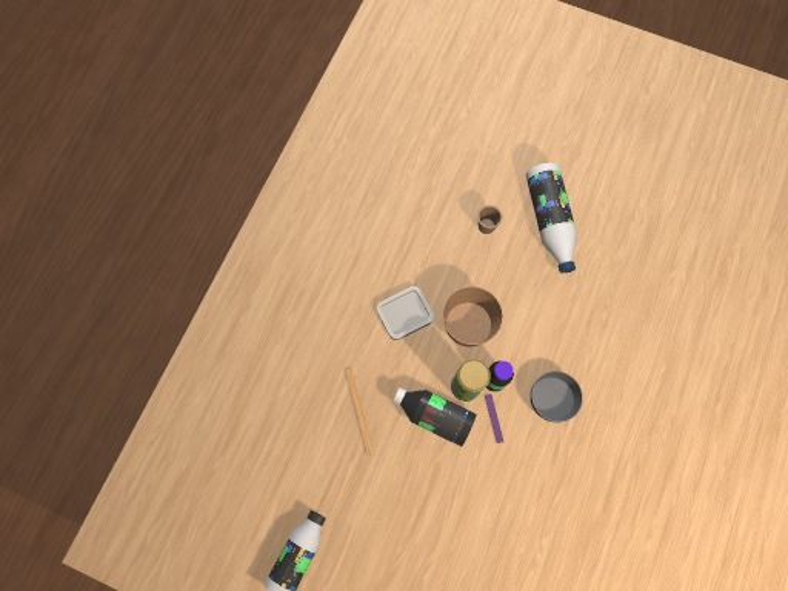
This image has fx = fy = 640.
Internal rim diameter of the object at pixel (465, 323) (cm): 10.3cm
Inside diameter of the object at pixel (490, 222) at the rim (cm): 4.0cm
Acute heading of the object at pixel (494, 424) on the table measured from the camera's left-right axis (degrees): 78 degrees
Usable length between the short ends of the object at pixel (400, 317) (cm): 7.5cm
